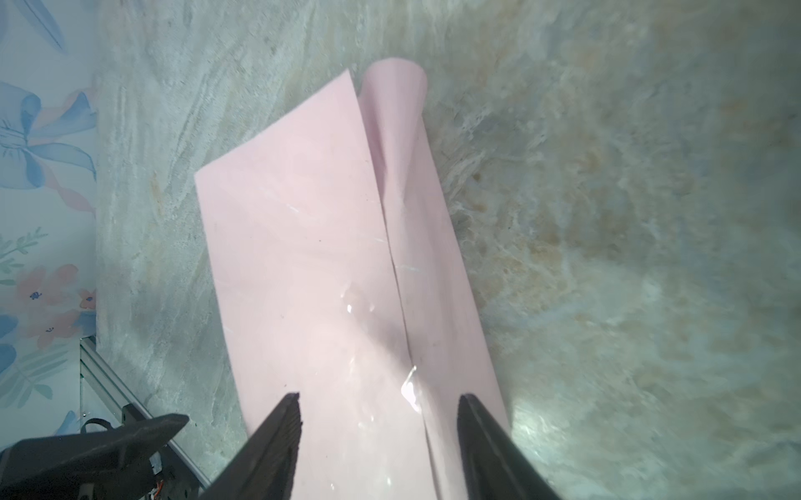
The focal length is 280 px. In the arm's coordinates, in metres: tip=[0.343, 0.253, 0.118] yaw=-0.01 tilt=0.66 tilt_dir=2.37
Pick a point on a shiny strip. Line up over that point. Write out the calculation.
Shiny strip: at (411, 388)
Going straight down, the gripper lands at: (402, 381)
Offset right in the picture ≈ 0.004 m
Offset up in the picture ≈ -0.001 m
Picture right, in the arm's axes = (cos(yaw), sin(yaw)) = (cos(-0.01), sin(-0.01)) = (1.000, -0.010)
Picture up, in the arm's axes = (-sin(yaw), cos(yaw)) = (0.010, 1.000)
Move = offset right × picture right + offset up × picture up = 0.004 × (1.000, -0.010) + (-0.001) × (0.010, 1.000) = (0.004, -0.001) m
New position = tip + move = (0.343, 0.253) + (0.004, -0.001) = (0.347, 0.252) m
Distance to move = √(0.004² + (-0.001)²) = 0.004 m
Lined up before moving (within 0.02 m)? 0.004 < 0.02, so yes
